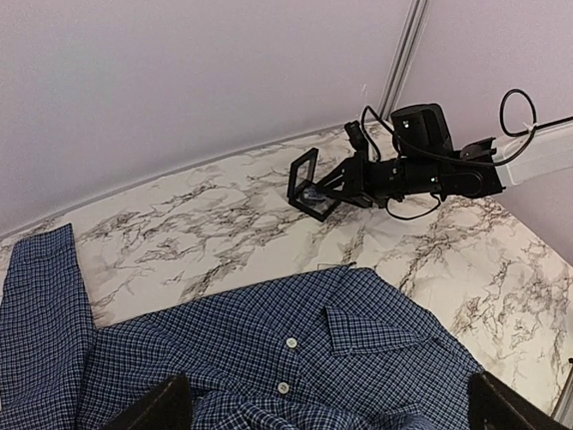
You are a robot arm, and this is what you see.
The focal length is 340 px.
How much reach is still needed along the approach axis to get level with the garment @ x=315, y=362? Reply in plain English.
Looks like 20.1 cm.
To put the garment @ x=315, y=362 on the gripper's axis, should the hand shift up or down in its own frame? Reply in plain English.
It's down in the gripper's frame.
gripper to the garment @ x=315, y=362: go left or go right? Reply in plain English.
Should be left.
